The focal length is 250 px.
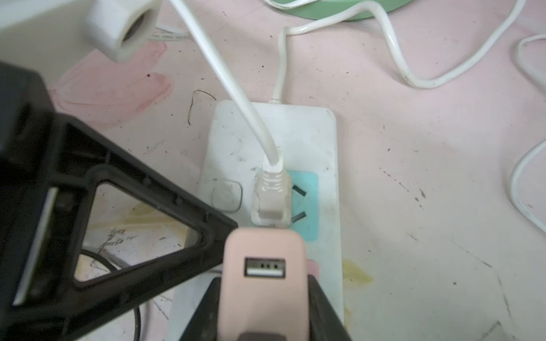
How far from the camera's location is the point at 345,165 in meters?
0.173

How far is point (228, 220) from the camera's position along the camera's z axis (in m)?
0.128

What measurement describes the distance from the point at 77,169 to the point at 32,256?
0.027 m

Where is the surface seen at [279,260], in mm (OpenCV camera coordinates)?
(2, 25, 78)

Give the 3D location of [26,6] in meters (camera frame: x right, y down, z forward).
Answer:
(-0.079, -0.049, 0.071)

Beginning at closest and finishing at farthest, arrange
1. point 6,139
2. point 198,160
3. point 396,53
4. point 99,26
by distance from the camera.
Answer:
point 6,139, point 99,26, point 198,160, point 396,53

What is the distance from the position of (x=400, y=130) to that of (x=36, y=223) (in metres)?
0.203

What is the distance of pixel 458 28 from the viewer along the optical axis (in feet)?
0.742

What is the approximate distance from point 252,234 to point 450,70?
222mm

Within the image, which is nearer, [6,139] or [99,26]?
[6,139]

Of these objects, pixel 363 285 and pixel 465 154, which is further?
pixel 465 154

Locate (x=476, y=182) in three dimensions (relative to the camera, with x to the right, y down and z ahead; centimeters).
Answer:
(13.5, 0.7, 17.2)

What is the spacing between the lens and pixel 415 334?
140mm

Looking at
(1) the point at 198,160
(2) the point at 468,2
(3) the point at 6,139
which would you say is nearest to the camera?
(3) the point at 6,139

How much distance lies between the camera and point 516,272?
153mm

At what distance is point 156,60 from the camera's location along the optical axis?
0.204 meters

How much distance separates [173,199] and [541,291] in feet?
0.668

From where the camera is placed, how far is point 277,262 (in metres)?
0.077

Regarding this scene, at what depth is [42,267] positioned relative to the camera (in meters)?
0.069

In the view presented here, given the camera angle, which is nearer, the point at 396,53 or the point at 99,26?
the point at 99,26

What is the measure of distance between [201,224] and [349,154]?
0.111m

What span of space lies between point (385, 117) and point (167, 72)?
0.587ft

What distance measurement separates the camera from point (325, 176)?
0.152 metres
